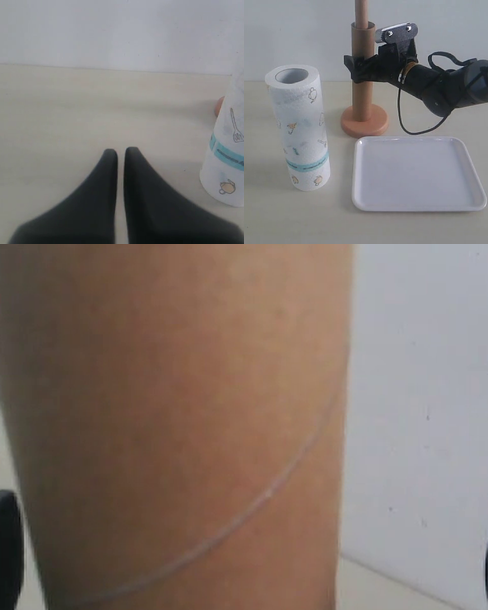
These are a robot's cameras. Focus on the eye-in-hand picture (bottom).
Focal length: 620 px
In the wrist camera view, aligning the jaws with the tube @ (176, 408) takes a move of 0.9 cm left and 4.5 cm up.
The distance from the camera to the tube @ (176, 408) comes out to 6.7 cm.
